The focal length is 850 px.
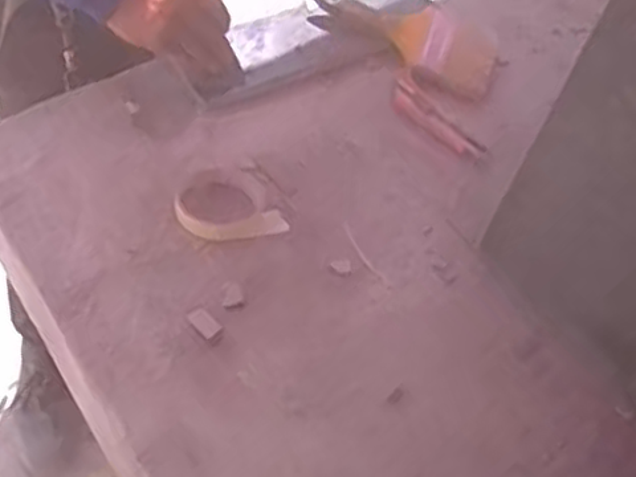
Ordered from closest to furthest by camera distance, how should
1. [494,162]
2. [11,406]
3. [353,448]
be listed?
[353,448] < [494,162] < [11,406]

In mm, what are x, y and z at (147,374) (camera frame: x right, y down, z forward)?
(-156, 125, 774)

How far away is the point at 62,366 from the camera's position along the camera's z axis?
775 mm

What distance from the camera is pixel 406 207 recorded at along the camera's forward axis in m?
0.921

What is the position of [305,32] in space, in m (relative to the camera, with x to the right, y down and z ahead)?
(-0.016, -0.253, 1.040)

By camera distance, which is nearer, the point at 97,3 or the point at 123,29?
the point at 123,29

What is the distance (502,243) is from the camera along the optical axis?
32.56 inches

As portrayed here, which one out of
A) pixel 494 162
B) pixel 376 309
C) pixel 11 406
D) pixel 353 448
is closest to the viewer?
pixel 353 448

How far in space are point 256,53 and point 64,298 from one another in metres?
0.381

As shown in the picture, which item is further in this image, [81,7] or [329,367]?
[81,7]

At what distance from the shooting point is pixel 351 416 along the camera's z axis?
0.776 m

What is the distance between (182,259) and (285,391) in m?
0.173

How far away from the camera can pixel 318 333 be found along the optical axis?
821 mm

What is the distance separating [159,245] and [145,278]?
0.131 ft

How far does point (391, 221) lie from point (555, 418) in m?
0.248

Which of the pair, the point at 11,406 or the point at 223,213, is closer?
the point at 223,213

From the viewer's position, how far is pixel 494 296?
87.1 cm

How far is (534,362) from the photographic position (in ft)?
2.750

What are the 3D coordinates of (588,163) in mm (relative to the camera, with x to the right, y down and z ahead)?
(219, -61, 717)

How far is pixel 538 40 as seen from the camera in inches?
42.52

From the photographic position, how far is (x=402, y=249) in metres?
0.890

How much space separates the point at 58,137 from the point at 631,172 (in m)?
0.569

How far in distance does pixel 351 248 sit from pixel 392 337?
0.105 m
